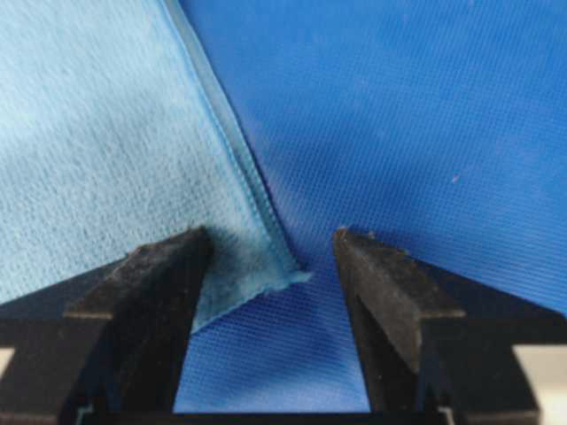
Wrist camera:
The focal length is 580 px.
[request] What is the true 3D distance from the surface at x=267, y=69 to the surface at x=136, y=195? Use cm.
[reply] 4.6 centimeters.
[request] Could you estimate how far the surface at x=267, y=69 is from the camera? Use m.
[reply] 0.148 meters.
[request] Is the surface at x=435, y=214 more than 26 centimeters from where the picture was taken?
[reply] No.
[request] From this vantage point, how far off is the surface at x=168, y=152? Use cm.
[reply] 14.5 centimeters.
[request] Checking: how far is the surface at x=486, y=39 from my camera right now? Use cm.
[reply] 14.7 centimeters.
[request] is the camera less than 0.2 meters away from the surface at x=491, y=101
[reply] Yes.
